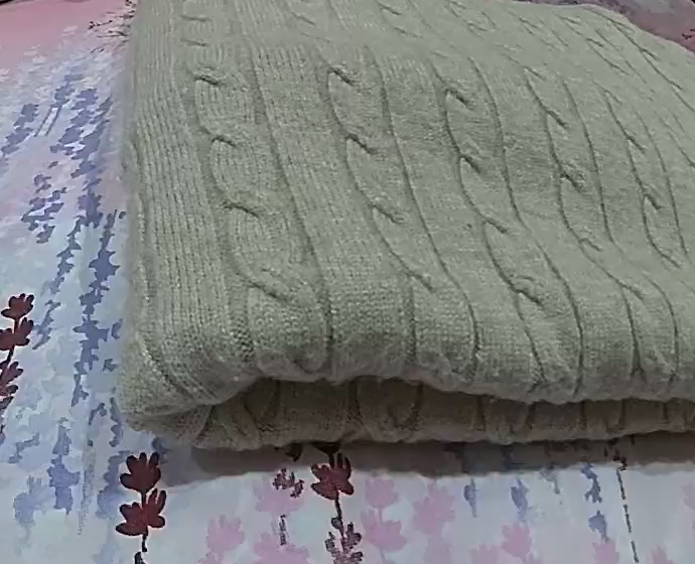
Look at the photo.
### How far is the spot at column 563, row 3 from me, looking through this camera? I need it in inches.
Roughly 14.3 inches.

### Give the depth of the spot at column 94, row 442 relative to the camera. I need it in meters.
Roughly 0.120 meters.

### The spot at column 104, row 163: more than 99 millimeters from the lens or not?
Yes.

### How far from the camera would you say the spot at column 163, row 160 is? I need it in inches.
Roughly 4.7 inches.

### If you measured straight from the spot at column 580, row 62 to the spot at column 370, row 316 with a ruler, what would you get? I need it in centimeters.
Roughly 14.0 centimeters.

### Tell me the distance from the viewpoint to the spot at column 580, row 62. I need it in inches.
Roughly 7.4 inches.

